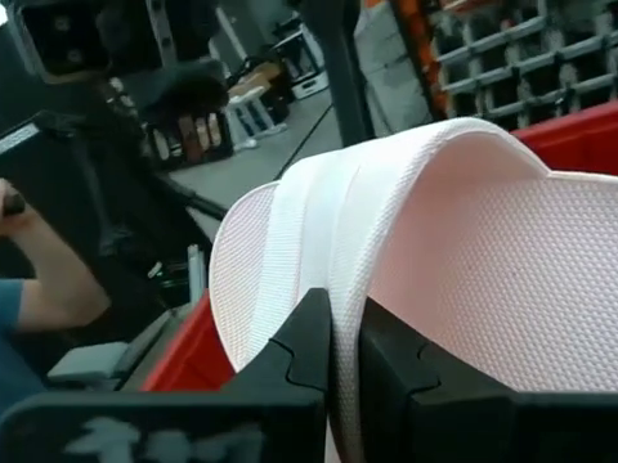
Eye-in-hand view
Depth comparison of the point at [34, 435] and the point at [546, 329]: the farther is the point at [546, 329].
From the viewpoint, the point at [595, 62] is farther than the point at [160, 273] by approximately 75 cm.
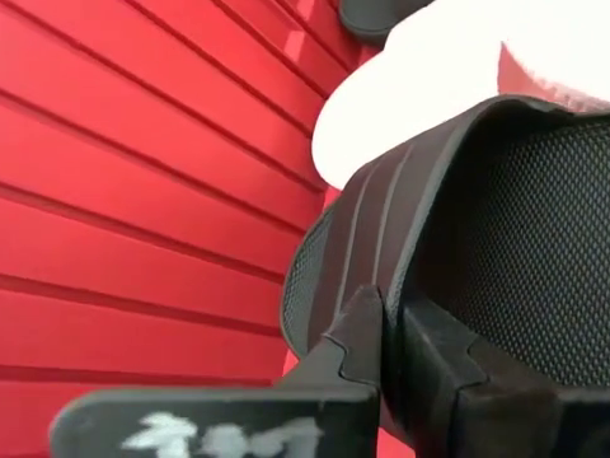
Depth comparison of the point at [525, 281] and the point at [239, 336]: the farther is the point at [239, 336].
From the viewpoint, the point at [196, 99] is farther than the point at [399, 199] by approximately 11 cm.
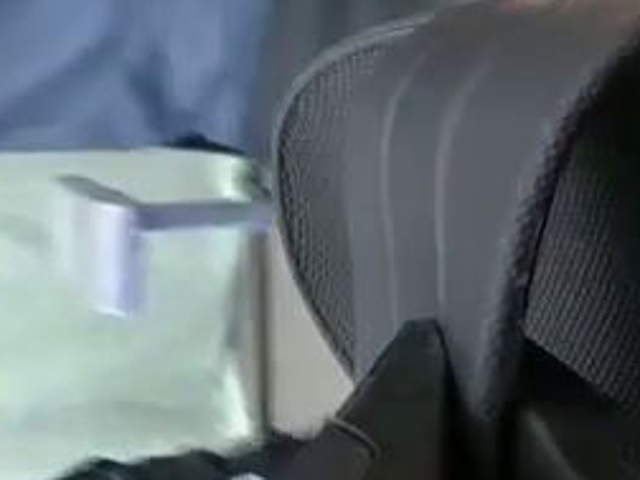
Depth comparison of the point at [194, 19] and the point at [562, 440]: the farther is the point at [194, 19].
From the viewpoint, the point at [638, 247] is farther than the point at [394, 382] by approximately 5 cm.
